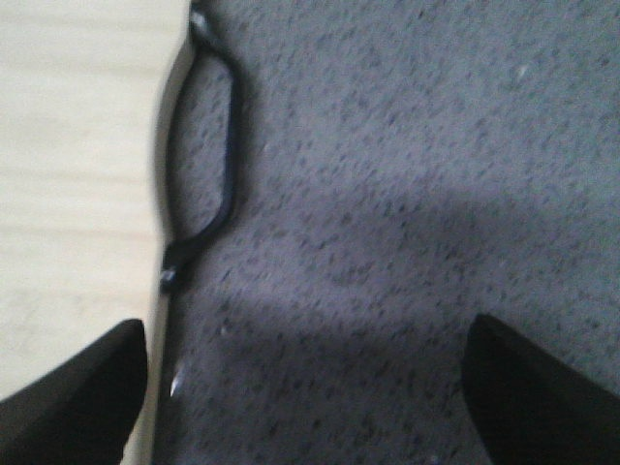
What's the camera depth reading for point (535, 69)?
19.1 centimetres.

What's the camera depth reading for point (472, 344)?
11.3 centimetres.

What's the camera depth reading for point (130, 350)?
10.3 centimetres.

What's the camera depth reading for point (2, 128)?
15.6 centimetres.

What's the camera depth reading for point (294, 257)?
17.0 centimetres.

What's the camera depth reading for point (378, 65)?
18.8 centimetres.

